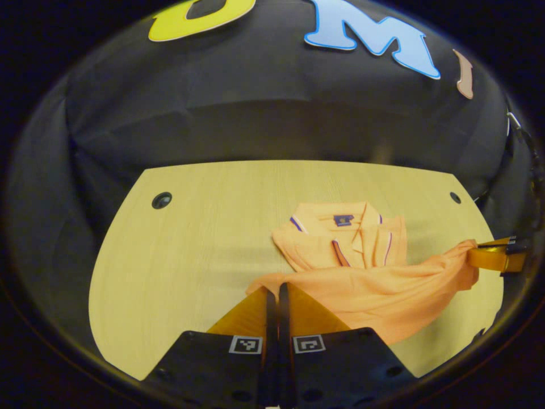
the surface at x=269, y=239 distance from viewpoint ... 32.7 cm
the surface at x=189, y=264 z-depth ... 28.6 cm
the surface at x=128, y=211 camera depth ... 38.2 cm
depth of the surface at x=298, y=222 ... 34.5 cm
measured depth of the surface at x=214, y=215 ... 37.6 cm
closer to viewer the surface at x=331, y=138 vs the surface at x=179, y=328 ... the surface at x=179, y=328
